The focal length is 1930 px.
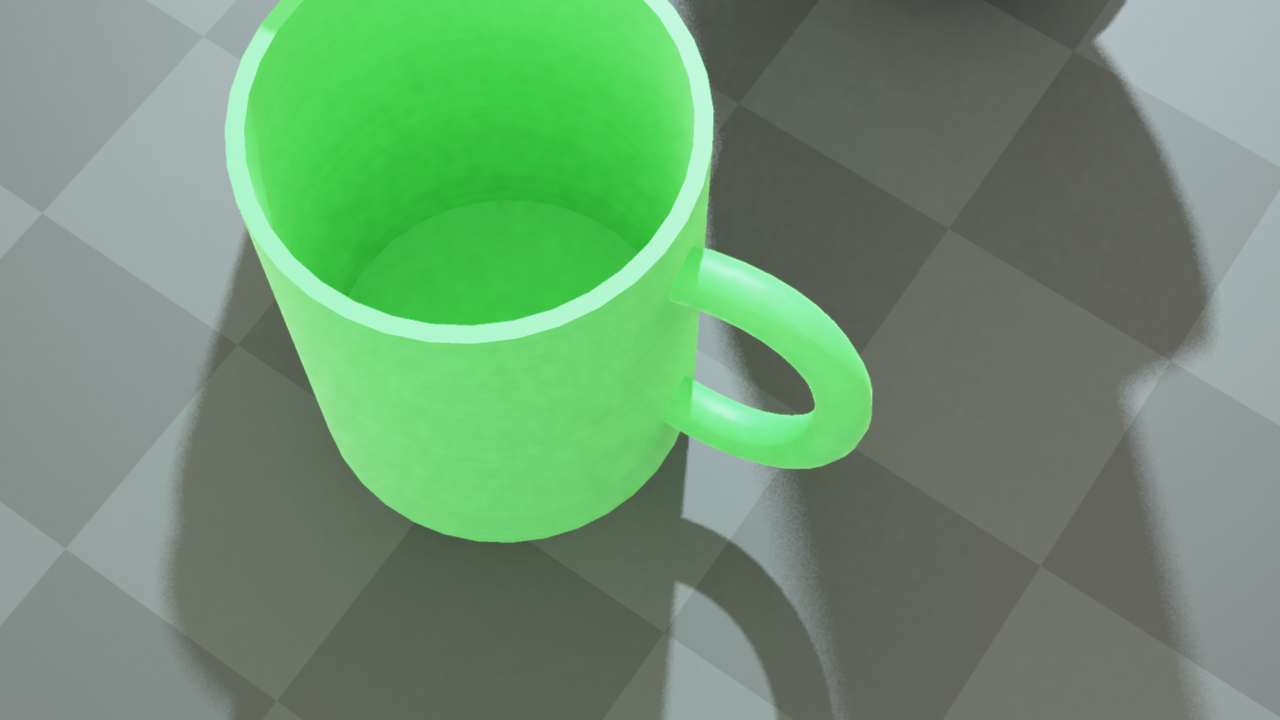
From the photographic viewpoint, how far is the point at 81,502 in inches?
15.28

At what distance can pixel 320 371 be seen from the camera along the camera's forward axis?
0.334 meters

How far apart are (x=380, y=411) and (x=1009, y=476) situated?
135 mm

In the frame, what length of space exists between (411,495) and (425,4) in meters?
0.094

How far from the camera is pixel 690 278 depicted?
0.313 m

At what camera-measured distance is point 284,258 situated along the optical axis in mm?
298

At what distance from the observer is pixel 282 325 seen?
0.403m

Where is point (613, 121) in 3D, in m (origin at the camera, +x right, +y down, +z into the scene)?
(-0.005, -0.045, 0.364)

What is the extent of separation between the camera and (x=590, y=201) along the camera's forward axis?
1.318 ft

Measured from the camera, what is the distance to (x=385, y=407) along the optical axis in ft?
1.073

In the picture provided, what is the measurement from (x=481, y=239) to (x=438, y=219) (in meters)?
0.010

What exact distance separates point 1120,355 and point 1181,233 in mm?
33

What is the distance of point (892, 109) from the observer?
0.424 metres

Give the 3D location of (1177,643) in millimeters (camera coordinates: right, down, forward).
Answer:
(105, 55, 378)

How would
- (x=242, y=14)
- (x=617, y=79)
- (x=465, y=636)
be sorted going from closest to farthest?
(x=617, y=79) < (x=465, y=636) < (x=242, y=14)

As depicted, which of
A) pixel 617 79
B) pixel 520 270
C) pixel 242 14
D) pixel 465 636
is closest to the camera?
pixel 617 79

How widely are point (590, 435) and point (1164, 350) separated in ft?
0.436

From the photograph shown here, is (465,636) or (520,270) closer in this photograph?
(465,636)

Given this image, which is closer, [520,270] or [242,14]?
[520,270]

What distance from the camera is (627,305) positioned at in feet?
0.993

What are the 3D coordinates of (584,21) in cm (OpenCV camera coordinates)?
(-1.0, -5.9, 33.8)

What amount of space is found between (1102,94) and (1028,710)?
0.457ft

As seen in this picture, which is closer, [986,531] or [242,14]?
[986,531]
